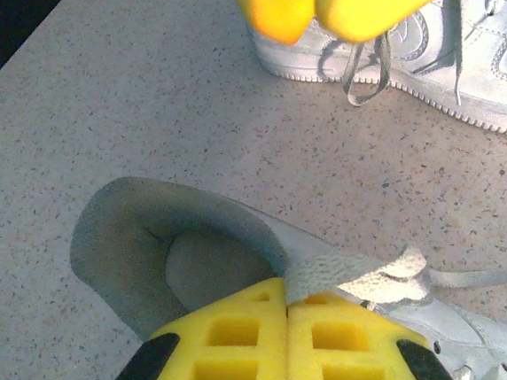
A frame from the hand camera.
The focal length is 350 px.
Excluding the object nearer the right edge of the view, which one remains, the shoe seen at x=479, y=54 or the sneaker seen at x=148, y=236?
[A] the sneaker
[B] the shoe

A

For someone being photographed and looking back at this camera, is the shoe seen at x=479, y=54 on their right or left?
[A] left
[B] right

A

